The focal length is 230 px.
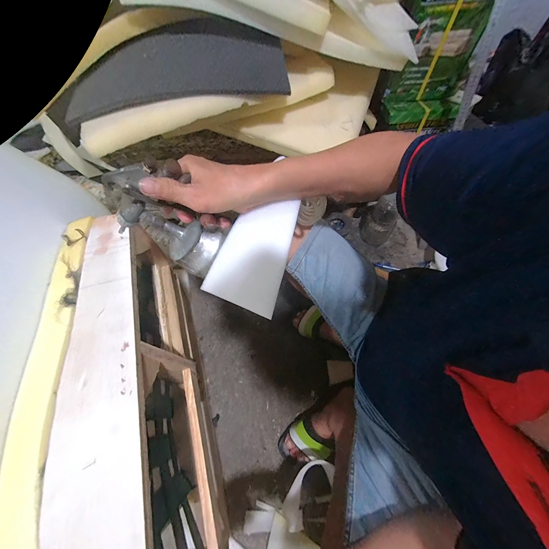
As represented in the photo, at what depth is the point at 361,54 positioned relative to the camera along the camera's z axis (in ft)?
1.769

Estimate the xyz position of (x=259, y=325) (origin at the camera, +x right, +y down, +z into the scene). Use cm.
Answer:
(-4.7, 16.1, 73.6)

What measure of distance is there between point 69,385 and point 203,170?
0.997ft

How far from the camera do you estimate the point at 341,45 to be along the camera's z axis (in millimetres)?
528

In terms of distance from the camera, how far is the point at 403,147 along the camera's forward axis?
29.0cm

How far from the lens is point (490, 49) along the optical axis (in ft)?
2.521

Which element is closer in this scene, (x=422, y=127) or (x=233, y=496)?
(x=233, y=496)

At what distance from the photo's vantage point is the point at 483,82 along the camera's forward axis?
34.36 inches

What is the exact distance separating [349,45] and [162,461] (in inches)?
37.98

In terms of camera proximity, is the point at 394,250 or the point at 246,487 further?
the point at 394,250

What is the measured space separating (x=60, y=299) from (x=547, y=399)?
0.505m

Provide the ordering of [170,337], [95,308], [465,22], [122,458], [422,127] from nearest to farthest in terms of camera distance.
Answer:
[122,458] → [95,308] → [170,337] → [465,22] → [422,127]

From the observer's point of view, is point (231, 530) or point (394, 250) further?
point (394, 250)

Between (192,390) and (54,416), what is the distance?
220 millimetres

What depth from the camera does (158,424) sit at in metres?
0.483

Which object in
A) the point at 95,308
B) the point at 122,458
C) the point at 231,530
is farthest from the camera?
the point at 231,530

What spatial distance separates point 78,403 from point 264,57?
0.708 metres

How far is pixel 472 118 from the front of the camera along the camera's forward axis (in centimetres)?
89.4

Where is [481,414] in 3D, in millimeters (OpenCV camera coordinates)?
(165, 112, 185)

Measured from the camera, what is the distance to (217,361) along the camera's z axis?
0.715 metres

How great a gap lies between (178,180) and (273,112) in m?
0.509

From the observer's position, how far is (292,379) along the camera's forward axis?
0.683 m

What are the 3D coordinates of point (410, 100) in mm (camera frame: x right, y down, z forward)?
(470, -601, 803)
